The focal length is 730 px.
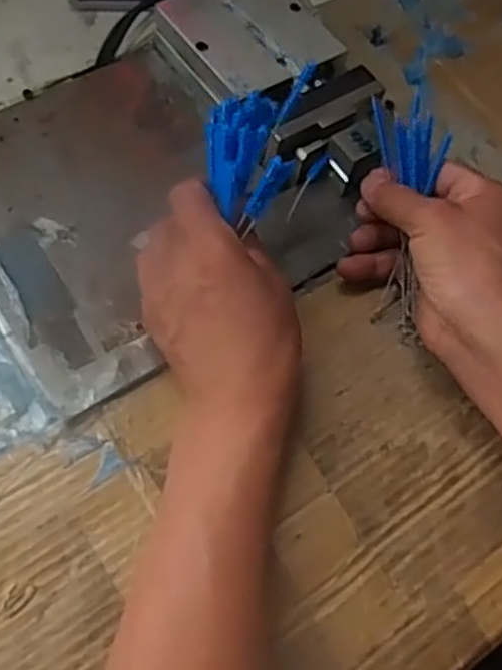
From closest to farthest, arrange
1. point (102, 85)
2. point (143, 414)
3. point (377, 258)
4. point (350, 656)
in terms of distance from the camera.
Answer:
point (350, 656)
point (143, 414)
point (377, 258)
point (102, 85)

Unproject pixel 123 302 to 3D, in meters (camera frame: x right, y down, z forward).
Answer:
(-0.078, -0.020, 0.447)

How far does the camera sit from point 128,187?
0.485 meters

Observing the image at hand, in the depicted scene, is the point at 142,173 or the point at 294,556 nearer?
the point at 294,556

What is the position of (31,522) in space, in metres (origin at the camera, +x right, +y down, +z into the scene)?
(-0.115, 0.097, 0.391)

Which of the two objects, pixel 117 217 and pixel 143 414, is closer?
pixel 143 414

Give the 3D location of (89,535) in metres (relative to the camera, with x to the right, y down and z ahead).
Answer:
(-0.085, 0.104, 0.393)

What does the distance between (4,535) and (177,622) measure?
0.113 metres

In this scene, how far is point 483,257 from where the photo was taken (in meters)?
0.393

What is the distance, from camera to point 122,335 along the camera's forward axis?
1.437ft

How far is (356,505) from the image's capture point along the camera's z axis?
420 millimetres

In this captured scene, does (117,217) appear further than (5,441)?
Yes

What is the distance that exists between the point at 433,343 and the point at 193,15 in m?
0.287

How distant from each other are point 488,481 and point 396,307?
114mm

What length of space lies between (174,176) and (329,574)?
26.3cm

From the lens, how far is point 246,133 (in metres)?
0.374

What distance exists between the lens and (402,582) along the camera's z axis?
409 millimetres

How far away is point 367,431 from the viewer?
44.0 cm

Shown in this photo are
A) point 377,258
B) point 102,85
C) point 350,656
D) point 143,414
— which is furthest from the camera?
point 102,85

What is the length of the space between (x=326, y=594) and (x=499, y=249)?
0.201 metres

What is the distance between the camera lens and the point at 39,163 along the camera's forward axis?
0.485 metres

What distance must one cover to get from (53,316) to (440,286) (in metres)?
0.224

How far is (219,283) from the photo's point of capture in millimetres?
374
